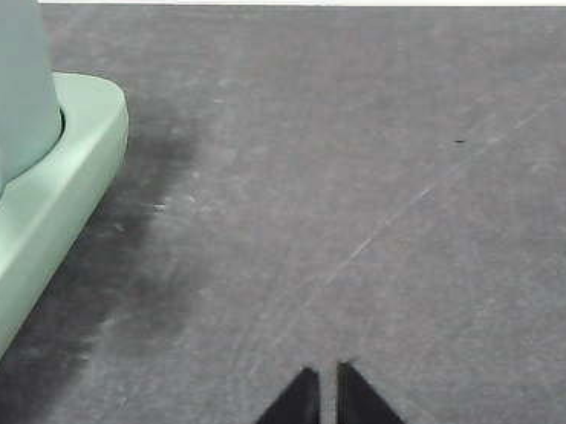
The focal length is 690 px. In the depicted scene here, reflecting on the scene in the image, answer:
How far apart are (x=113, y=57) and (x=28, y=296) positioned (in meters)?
0.35

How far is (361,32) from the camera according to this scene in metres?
0.62

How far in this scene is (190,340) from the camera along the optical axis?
297 millimetres

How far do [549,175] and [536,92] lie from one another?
0.398 feet

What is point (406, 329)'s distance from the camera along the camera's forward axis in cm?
29.7

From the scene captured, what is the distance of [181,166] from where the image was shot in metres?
0.42

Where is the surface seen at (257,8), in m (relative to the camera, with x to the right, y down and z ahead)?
(-0.024, -0.201, 0.688)

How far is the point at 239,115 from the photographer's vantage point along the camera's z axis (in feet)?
1.59

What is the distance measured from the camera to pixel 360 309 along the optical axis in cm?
30.9

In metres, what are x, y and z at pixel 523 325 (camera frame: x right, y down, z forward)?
(0.106, 0.050, 0.297)

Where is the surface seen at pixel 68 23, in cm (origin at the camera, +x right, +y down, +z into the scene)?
(-19.9, -17.5, 65.9)

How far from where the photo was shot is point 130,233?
367 mm

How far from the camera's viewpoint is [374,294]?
1.043 ft

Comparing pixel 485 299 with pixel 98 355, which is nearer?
pixel 98 355

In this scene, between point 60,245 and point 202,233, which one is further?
point 202,233

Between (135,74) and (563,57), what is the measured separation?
34.6cm

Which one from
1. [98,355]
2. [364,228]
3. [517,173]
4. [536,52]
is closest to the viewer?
[98,355]

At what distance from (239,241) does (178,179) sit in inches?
2.97

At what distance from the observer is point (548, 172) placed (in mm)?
405

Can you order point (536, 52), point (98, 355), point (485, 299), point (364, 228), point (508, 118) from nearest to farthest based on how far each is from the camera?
point (98, 355) < point (485, 299) < point (364, 228) < point (508, 118) < point (536, 52)

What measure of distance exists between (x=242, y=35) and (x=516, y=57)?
0.24 metres

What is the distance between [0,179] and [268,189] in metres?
0.20

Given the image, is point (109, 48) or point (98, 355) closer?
point (98, 355)
